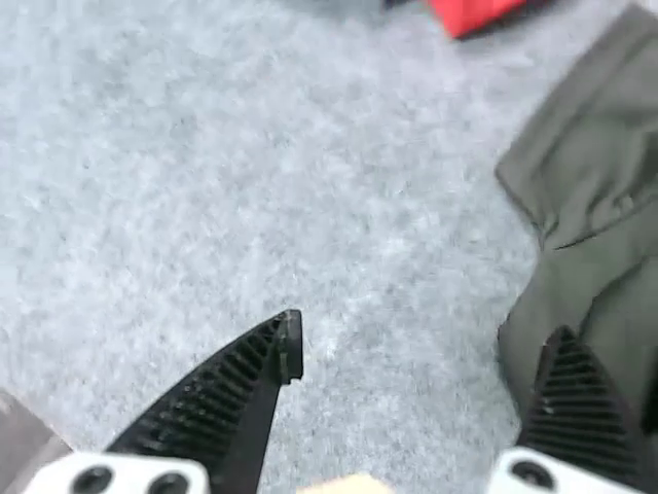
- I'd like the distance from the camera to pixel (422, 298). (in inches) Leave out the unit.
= 9.1
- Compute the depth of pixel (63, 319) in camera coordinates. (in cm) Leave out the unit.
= 25.2
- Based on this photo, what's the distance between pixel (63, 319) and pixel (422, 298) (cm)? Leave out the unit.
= 19.0
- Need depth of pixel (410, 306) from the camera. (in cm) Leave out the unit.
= 23.1
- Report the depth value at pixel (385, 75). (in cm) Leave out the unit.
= 24.5
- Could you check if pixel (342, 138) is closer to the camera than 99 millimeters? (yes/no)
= no
